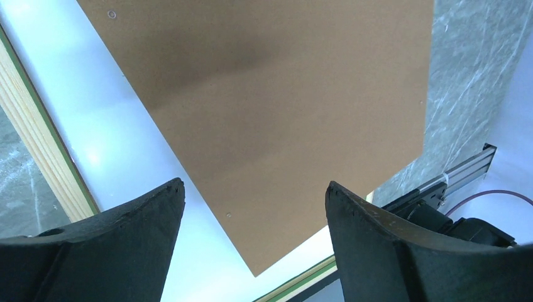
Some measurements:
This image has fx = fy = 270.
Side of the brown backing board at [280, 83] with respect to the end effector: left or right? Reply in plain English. Aligning the TCP with the brown backing board at [280, 83] requires a shift to the right.
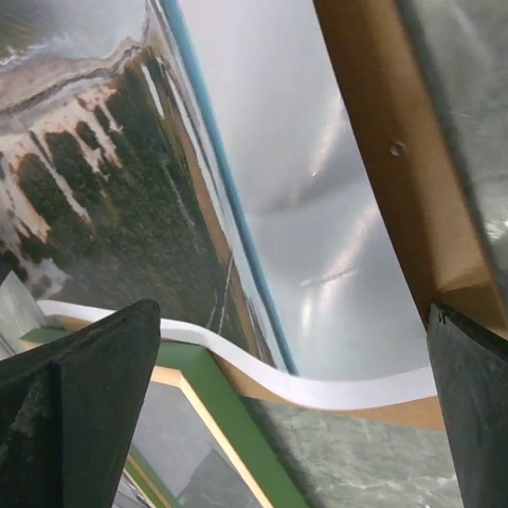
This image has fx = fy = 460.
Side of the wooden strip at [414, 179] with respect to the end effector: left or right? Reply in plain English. Aligning the TCP with the wooden strip at [414, 179] requires a shift to the right.
